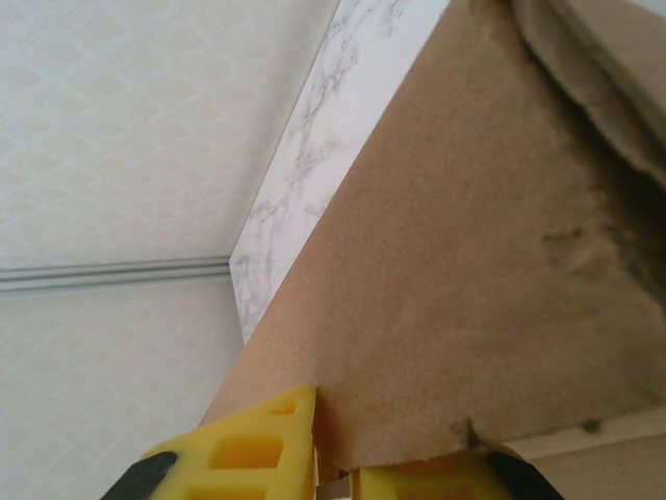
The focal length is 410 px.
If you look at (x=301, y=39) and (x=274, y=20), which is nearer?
(x=274, y=20)

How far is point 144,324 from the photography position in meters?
0.742

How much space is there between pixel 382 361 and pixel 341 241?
0.098 feet

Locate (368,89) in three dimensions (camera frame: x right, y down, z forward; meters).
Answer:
(0.030, -0.136, 0.339)

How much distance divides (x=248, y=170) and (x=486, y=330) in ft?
1.932

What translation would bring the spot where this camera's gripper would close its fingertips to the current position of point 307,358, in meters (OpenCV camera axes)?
(-0.007, -0.011, 0.005)

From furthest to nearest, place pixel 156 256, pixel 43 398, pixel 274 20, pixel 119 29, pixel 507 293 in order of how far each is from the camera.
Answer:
pixel 156 256 > pixel 43 398 > pixel 274 20 > pixel 119 29 > pixel 507 293

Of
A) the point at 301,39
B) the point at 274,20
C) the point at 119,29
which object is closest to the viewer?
the point at 119,29

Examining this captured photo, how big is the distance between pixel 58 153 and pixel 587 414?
22.42 inches

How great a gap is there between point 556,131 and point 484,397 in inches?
1.31

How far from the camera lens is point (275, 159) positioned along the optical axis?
1.767 ft

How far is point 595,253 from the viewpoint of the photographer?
42 millimetres

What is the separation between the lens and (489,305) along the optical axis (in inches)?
2.07

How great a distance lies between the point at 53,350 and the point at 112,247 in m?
0.190

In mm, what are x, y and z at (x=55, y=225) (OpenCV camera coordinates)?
(-404, -41, 592)

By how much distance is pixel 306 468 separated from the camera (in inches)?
2.42

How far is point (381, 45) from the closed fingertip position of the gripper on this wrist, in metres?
0.305

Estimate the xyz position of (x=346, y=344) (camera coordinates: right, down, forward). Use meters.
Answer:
(0.003, 0.018, 0.083)

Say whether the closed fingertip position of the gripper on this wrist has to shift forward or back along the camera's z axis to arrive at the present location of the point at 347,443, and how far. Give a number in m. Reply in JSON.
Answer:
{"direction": "back", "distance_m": 0.018}

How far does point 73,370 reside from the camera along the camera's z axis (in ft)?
2.167

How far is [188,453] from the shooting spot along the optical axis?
64 millimetres

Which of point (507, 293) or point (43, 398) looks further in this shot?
point (43, 398)

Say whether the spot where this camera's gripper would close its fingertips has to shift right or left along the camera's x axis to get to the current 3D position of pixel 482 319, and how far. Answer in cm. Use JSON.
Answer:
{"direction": "right", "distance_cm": 1.9}

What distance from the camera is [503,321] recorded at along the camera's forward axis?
51 millimetres

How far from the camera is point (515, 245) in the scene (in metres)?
0.050

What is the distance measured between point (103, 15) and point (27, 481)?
0.618 metres
